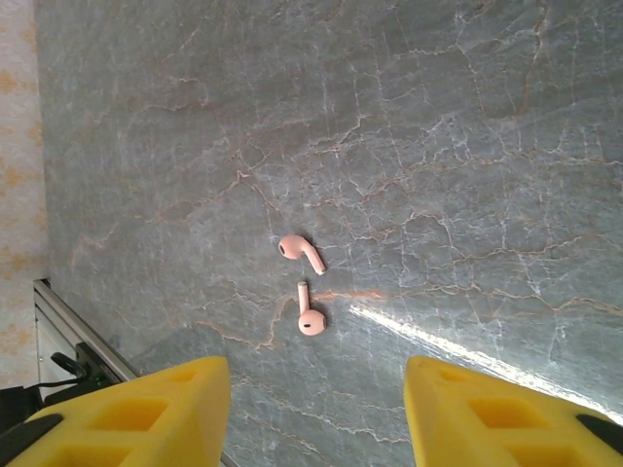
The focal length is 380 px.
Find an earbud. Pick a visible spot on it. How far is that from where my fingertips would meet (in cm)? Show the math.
Where the fingertips would meet: at (316, 373), depth ≈ 9.3 cm
Earbud: at (293, 245), depth ≈ 23.2 cm
Ahead = object depth - fingertip depth = 23.2 - 9.3 = 13.9 cm
Right of the fingertips ≈ -1.4 cm
Down from the fingertips ≈ -2.6 cm
Total distance = sqrt(ahead^2 + right^2 + down^2) = sqrt(13.9^2 + (-1.4)^2 + (-2.6)^2) = 14.2 cm
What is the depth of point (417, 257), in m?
0.192
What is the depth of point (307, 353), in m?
0.250
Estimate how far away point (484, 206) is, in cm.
16.9
